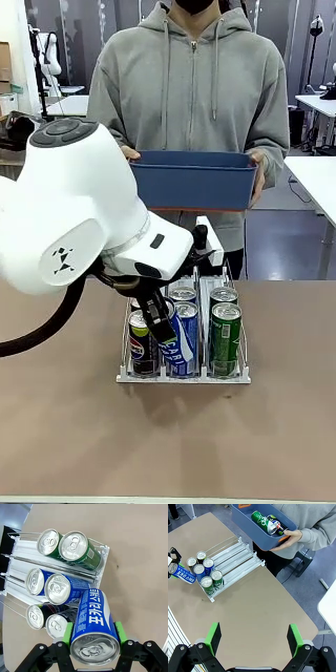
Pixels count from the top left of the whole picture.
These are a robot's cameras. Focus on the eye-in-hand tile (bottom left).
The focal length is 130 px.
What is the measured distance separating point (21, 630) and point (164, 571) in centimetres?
51.4

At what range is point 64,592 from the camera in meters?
0.203

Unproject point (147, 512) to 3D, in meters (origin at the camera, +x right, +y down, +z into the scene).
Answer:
(0.177, -0.219, 0.284)

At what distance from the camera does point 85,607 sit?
0.151 meters

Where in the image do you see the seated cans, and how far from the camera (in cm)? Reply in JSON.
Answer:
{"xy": [57, 588], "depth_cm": 20.7}

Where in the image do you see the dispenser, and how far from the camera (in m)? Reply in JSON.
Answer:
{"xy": [103, 561], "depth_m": 0.313}

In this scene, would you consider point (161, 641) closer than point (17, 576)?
Yes

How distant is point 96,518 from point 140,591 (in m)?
0.244

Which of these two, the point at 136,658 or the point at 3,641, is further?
the point at 3,641

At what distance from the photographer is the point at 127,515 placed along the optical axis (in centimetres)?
30.4

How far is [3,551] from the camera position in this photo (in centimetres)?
49.2

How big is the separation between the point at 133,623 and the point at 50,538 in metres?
0.276

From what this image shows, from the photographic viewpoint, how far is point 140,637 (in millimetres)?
290

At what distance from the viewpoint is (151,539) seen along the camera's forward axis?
0.283m

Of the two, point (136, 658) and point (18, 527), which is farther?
point (18, 527)

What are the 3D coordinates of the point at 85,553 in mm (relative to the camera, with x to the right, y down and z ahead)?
(1, -55, 197)

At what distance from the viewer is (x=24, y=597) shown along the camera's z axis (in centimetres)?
40.8

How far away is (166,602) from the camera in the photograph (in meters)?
0.270

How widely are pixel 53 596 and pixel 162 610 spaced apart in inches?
10.26
